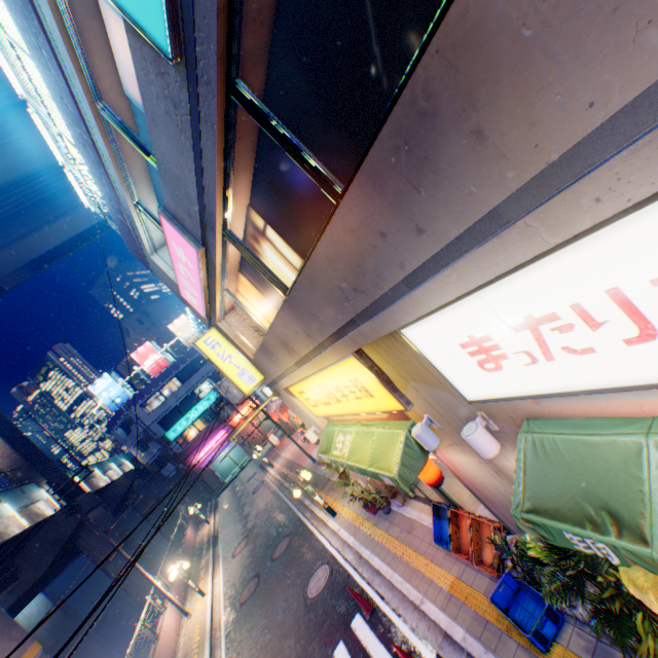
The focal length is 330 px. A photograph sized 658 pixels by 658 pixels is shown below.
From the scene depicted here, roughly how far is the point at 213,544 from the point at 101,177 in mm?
25535

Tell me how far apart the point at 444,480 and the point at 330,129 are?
1000 cm

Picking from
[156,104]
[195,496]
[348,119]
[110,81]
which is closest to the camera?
[348,119]

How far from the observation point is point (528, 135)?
1.79 metres

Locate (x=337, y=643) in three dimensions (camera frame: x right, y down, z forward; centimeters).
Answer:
(23, 822, 861)

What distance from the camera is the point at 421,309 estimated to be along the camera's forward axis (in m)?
3.39

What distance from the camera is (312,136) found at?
12.0 feet

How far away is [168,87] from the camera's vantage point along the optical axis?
3695mm

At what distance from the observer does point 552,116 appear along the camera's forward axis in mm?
1673

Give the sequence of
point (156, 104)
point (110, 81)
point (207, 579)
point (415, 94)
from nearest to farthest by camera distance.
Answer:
point (415, 94) → point (156, 104) → point (110, 81) → point (207, 579)

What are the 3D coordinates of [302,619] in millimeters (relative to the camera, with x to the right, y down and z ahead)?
(-829, 9180, 10398)

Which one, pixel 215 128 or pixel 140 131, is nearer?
pixel 215 128

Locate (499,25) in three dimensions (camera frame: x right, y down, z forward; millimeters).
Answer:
(815, -1455, 1576)

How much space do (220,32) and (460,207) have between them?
2470mm

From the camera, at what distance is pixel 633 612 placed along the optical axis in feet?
12.8

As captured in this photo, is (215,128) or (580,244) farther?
(215,128)

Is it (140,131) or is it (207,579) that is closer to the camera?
(140,131)

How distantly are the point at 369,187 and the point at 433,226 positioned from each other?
2.08 feet

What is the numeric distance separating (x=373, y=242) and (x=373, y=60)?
1450 millimetres

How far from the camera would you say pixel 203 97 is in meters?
3.40

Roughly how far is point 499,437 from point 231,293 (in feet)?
24.0

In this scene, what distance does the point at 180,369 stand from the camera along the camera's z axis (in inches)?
1697

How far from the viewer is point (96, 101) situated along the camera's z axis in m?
5.50
